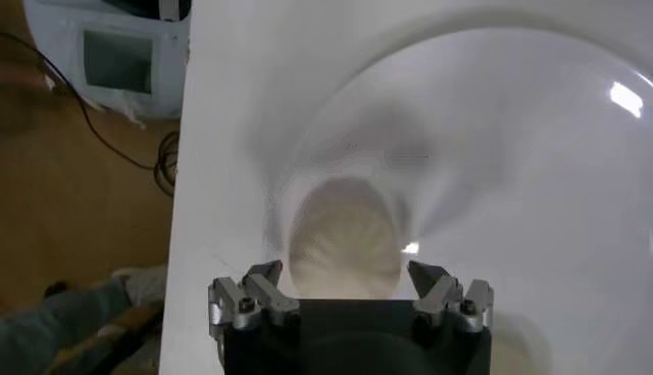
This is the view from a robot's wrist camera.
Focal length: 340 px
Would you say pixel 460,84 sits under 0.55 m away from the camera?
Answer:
Yes
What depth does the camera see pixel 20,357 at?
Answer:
~0.666 m
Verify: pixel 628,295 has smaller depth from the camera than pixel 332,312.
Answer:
No
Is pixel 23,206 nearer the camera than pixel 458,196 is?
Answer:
No
